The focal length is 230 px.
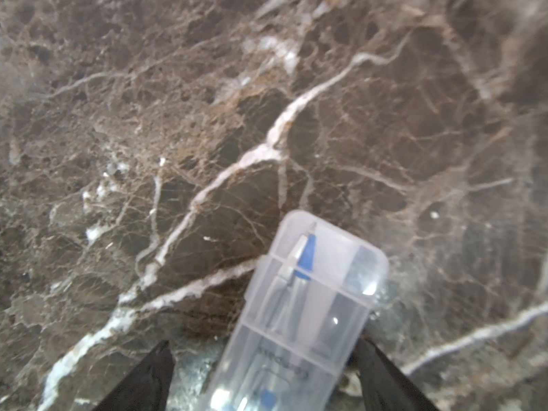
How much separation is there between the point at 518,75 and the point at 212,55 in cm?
12.8

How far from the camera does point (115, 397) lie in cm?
6.1

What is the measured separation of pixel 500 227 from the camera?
0.328 feet

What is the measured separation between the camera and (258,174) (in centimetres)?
10.3

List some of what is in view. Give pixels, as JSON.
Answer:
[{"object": "clear plastic case", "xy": [306, 284]}]

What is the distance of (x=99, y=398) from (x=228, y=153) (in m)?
0.13

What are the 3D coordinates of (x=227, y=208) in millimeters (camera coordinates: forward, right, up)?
(104, -21, -1)

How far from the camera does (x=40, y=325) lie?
4.24 inches

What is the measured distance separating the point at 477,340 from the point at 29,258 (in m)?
0.21

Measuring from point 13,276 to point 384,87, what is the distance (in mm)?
194

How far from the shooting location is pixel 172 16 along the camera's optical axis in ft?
0.34

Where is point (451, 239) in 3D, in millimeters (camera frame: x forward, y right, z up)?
(101, 74, -13)

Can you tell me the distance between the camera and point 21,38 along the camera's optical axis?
4.17 inches

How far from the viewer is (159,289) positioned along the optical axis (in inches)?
4.14

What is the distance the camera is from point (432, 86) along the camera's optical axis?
0.328 feet
